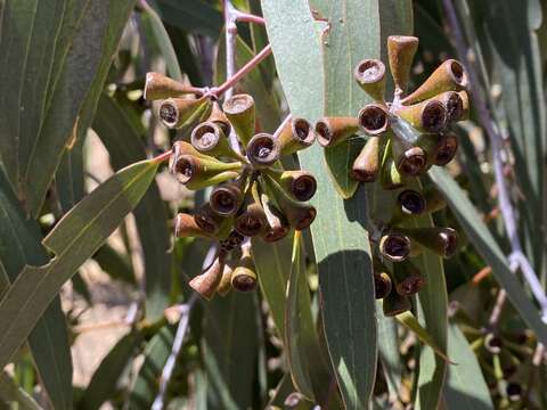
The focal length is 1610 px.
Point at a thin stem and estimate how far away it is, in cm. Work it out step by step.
Position in the image: (242, 72)
Endpoints: (213, 95), (270, 48)
Size in pixels = √((270 - 213)² + (95 - 48)²) = 74 px
Real size ≈ 1.6 cm
Depth = focal length · real size / size in pixels = 1610 · 1.6 / 74 = 34.8 cm
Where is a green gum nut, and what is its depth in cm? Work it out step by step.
Position in the image: (204, 171)
Endpoints: (172, 171), (239, 171)
Size in pixels = 239 - 172 = 67 px
Real size ≈ 1.3 cm
Depth = focal length · real size / size in pixels = 1610 · 1.3 / 67 = 31.2 cm
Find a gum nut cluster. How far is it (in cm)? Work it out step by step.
Position in the image: (405, 156)
Endpoints: (400, 311), (405, 38)
Size in pixels = √((405 - 400)² + (311 - 38)²) = 273 px
Real size ≈ 5.2 cm
Depth = focal length · real size / size in pixels = 1610 · 5.2 / 273 = 30.7 cm
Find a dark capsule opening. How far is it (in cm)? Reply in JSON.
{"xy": [262, 149], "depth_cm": 30.3}
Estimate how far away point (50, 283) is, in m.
0.36
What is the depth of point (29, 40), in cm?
37.3
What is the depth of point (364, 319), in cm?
32.3
